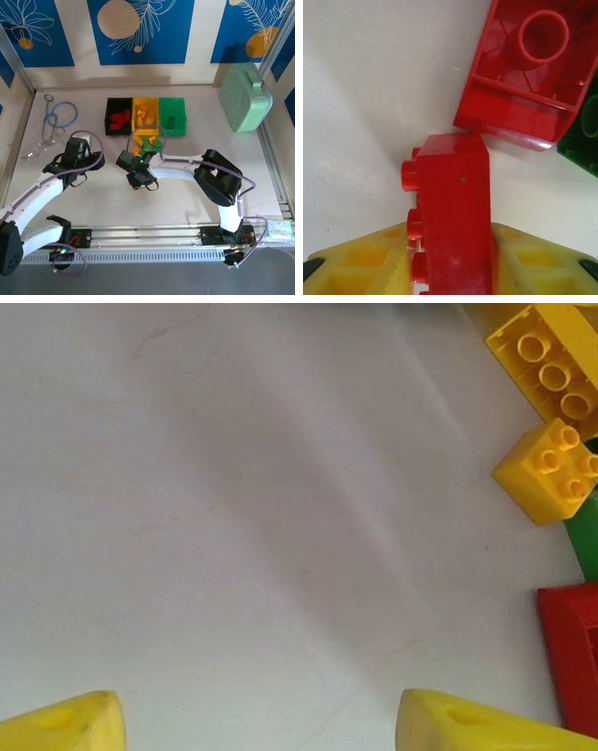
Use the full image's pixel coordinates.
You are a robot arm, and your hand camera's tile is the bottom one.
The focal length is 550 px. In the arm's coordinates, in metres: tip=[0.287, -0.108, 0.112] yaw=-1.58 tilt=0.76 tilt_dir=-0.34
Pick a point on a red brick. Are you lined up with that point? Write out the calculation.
Red brick: pixel (597, 655)
Where the gripper would land if lowered vertically: (177, 691)
Error right in the image ≈ 0.158 m
Error up in the image ≈ 0.008 m
Image right, in the arm's axes = (cos(yaw), sin(yaw)) = (cos(-1.58), sin(-1.58)) = (-0.009, -1.000)
Image up, in the arm's axes = (-sin(yaw), cos(yaw)) = (1.000, -0.009)
Move = error right × image right + error up × image up = 0.158 × (-0.009, -1.000) + 0.008 × (1.000, -0.009) = (0.007, -0.158) m
Target = tip + move = (0.287, -0.108) + (0.007, -0.158) = (0.294, -0.266) m
Distance to move = √(0.007² + (-0.158)²) = 0.158 m
Lined up (within 0.02 m)? 0.158 ≥ 0.02, so no
